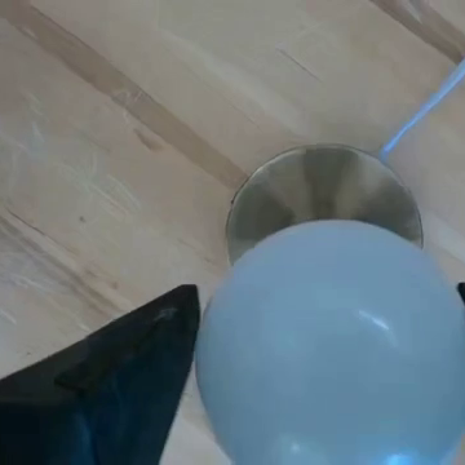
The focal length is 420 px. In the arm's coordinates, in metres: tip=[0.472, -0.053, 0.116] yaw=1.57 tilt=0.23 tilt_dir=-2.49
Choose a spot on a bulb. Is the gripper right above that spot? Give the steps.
Bulb: at (333, 342)
Spot straight below the gripper: (332, 303)
Error right in the picture ≈ 0.002 m
Error up in the picture ≈ 0.001 m
Picture right, in the arm's axes = (cos(yaw), sin(yaw)) = (cos(1.57), sin(1.57)) = (0.001, 1.000)
Picture up, in the arm's axes = (-sin(yaw), cos(yaw)) = (-1.000, 0.001)
Move = error right × picture right + error up × picture up = 0.002 × (0.001, 1.000) + 0.001 × (-1.000, 0.001) = (-0.001, 0.002) m
Target = tip + move = (0.472, -0.053) + (-0.001, 0.002) = (0.471, -0.051) m
Distance to move = √((-0.001)² + 0.002²) = 0.002 m
Lined up (within 0.02 m)? 0.002 < 0.02, so yes
